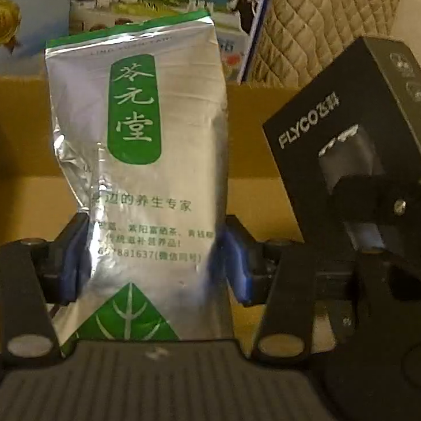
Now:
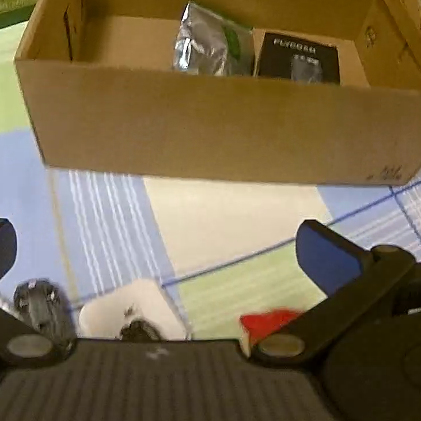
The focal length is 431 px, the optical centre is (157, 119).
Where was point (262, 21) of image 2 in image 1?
hidden
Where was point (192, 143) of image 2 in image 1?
hidden
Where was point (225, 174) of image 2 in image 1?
hidden
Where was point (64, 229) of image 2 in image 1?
out of view
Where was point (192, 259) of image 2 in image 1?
out of view
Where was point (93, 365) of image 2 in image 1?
on the gripper
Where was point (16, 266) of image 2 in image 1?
out of view
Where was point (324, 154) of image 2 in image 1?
hidden
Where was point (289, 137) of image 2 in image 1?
hidden
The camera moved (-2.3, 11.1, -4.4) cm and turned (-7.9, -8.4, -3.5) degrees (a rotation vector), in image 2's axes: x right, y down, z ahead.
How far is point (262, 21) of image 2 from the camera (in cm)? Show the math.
Same point in image 1: hidden, so can't triangulate
Depth ≈ 47.3 cm
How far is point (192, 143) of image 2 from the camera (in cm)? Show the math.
Same point in image 1: hidden, so can't triangulate
Depth ≈ 31.2 cm
